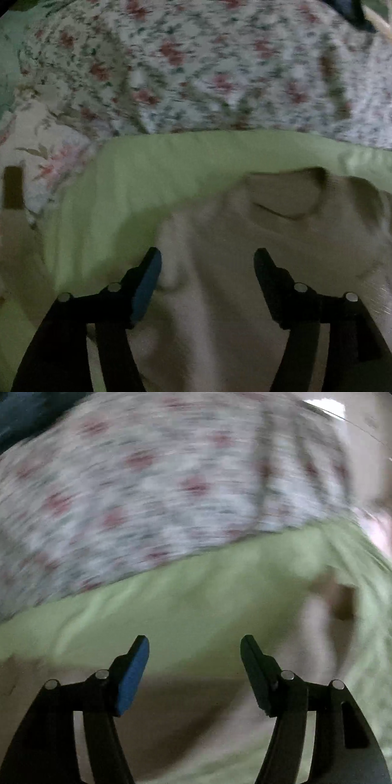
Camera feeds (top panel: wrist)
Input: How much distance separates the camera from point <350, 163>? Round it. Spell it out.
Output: thirty-one centimetres
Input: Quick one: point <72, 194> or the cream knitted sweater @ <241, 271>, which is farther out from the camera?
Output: point <72, 194>
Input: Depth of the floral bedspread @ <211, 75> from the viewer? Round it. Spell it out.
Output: twenty-seven centimetres
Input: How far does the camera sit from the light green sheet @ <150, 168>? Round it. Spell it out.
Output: twenty-nine centimetres
